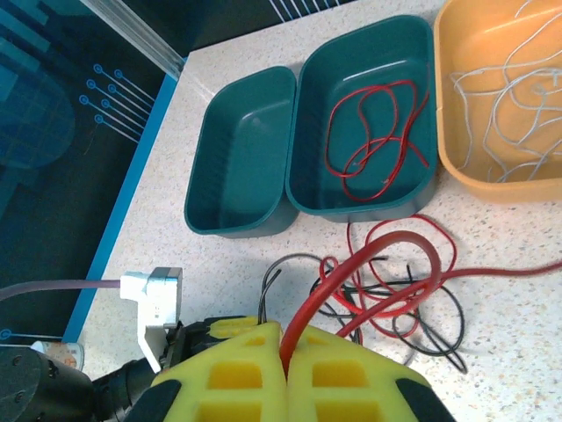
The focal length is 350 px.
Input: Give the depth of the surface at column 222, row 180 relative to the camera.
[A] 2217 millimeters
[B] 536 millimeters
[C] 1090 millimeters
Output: [B] 536 millimeters
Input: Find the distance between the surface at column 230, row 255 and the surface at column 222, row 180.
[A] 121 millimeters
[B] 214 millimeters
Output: [A] 121 millimeters
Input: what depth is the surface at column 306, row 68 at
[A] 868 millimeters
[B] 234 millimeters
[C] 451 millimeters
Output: [C] 451 millimeters
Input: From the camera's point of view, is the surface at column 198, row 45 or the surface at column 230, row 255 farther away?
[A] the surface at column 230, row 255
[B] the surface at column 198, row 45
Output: [B] the surface at column 198, row 45
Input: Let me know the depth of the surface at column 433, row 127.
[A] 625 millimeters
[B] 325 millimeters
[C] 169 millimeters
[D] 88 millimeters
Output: [B] 325 millimeters
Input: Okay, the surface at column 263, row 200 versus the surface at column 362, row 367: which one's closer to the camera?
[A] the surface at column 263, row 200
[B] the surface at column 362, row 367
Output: [B] the surface at column 362, row 367
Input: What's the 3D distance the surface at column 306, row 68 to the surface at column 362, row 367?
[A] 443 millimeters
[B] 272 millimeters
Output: [A] 443 millimeters
